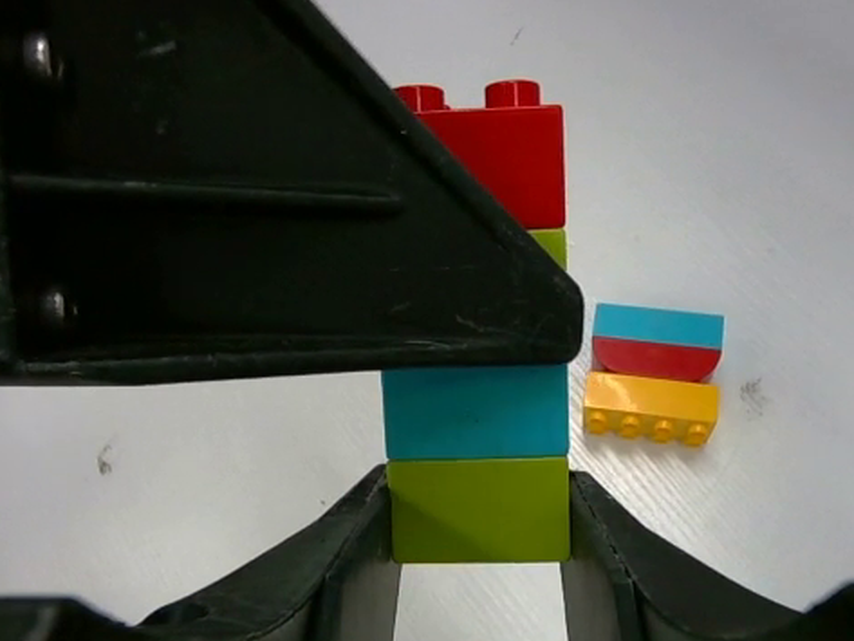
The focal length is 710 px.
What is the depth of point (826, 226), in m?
0.397
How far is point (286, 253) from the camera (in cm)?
9.9
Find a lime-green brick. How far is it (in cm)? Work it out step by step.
Pixel: (472, 511)
Opposite edges: (393, 513), (568, 508)
Apparent size = √((568 − 393)² + (513 − 508)²) = 175 px
True size ≈ 3.0 cm
Distance from the camera = focal length × true size ÷ apparent size = 710 × 3.0 ÷ 175 = 12.2 cm
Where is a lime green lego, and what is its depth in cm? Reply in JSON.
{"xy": [551, 241], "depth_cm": 11.6}
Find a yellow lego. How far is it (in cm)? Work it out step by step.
Pixel: (668, 412)
Opposite edges: (583, 401), (716, 417)
Apparent size = √((716 − 583)² + (417 − 401)²) = 134 px
True size ≈ 6.2 cm
Distance from the camera = focal length × true size ÷ apparent size = 710 × 6.2 ÷ 134 = 32.9 cm
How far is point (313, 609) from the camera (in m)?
0.079
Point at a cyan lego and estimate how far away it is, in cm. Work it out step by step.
Pixel: (491, 412)
Opposite edges: (385, 415), (567, 410)
Apparent size = √((567 − 385)² + (415 − 410)²) = 182 px
True size ≈ 3.1 cm
Distance from the camera = focal length × true size ÷ apparent size = 710 × 3.1 ÷ 182 = 12.1 cm
